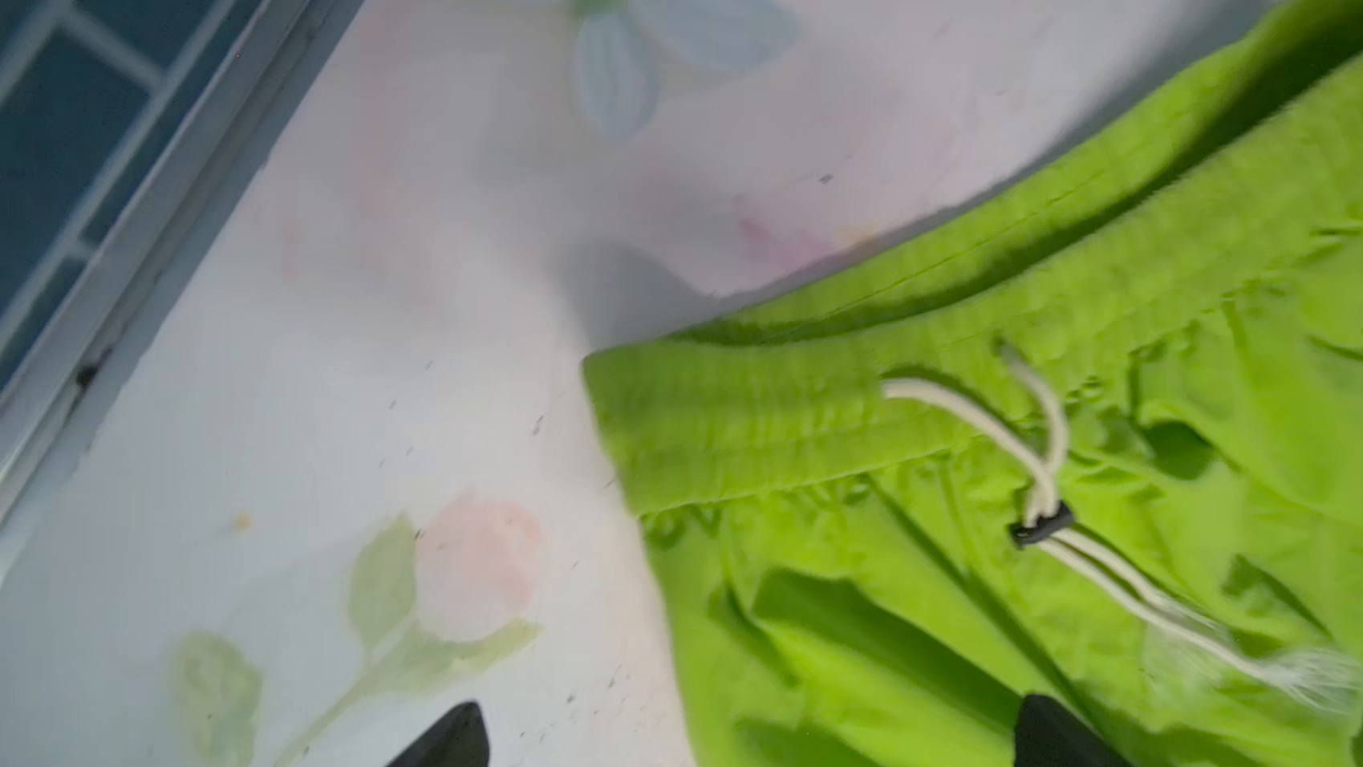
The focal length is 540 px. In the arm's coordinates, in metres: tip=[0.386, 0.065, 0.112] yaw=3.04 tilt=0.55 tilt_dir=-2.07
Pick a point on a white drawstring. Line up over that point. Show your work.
White drawstring: pixel (1312, 675)
Going straight down, the gripper lands at: (681, 574)
Gap right in the picture ≈ 0.244 m
Gap up in the picture ≈ -0.043 m
Picture right, in the arm's axes = (cos(yaw), sin(yaw)) = (cos(3.04), sin(3.04)) = (-0.995, 0.101)
Picture up, in the arm's axes = (-sin(yaw), cos(yaw)) = (-0.101, -0.995)
Move = gap right × picture right + gap up × picture up = 0.244 × (-0.995, 0.101) + (-0.043) × (-0.101, -0.995) = (-0.238, 0.067) m
Goal = tip + move = (0.386, 0.065) + (-0.238, 0.067) = (0.148, 0.132) m
Distance to move = √((-0.238)² + 0.067²) = 0.247 m
Lined up already (within 0.02 m)? 0.247 ≥ 0.02, so no
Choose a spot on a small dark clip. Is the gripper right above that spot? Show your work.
Small dark clip: pixel (1024, 534)
Going straight down, the gripper lands at: (681, 574)
Gap right in the picture ≈ 0.121 m
Gap up in the picture ≈ 0.011 m
Picture right, in the arm's axes = (cos(yaw), sin(yaw)) = (cos(3.04), sin(3.04)) = (-0.995, 0.101)
Picture up, in the arm's axes = (-sin(yaw), cos(yaw)) = (-0.101, -0.995)
Move = gap right × picture right + gap up × picture up = 0.121 × (-0.995, 0.101) + 0.011 × (-0.101, -0.995) = (-0.122, 0.001) m
Goal = tip + move = (0.386, 0.065) + (-0.122, 0.001) = (0.264, 0.066) m
Distance to move = √((-0.122)² + 0.001²) = 0.122 m
Lined up (within 0.02 m)? 0.122 ≥ 0.02, so no
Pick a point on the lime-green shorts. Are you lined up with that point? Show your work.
Lime-green shorts: pixel (1232, 277)
Going straight down, the gripper lands at: (681, 574)
Gap right in the picture ≈ 0.206 m
Gap up in the picture ≈ 0.101 m
Picture right, in the arm's axes = (cos(yaw), sin(yaw)) = (cos(3.04), sin(3.04)) = (-0.995, 0.101)
Picture up, in the arm's axes = (-sin(yaw), cos(yaw)) = (-0.101, -0.995)
Move = gap right × picture right + gap up × picture up = 0.206 × (-0.995, 0.101) + 0.101 × (-0.101, -0.995) = (-0.215, -0.080) m
Goal = tip + move = (0.386, 0.065) + (-0.215, -0.080) = (0.171, -0.015) m
Distance to move = √((-0.215)² + (-0.080)²) = 0.229 m
Lined up (within 0.02 m)? 0.229 ≥ 0.02, so no
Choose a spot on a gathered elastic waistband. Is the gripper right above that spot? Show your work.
Gathered elastic waistband: pixel (1270, 143)
Going straight down, the gripper lands at: (681, 574)
Gap right in the picture ≈ 0.215 m
Gap up in the picture ≈ 0.148 m
Picture right, in the arm's axes = (cos(yaw), sin(yaw)) = (cos(3.04), sin(3.04)) = (-0.995, 0.101)
Picture up, in the arm's axes = (-sin(yaw), cos(yaw)) = (-0.101, -0.995)
Move = gap right × picture right + gap up × picture up = 0.215 × (-0.995, 0.101) + 0.148 × (-0.101, -0.995) = (-0.229, -0.126) m
Goal = tip + move = (0.386, 0.065) + (-0.229, -0.126) = (0.157, -0.061) m
Distance to move = √((-0.229)² + (-0.126)²) = 0.261 m
Lined up (within 0.02 m)? 0.261 ≥ 0.02, so no
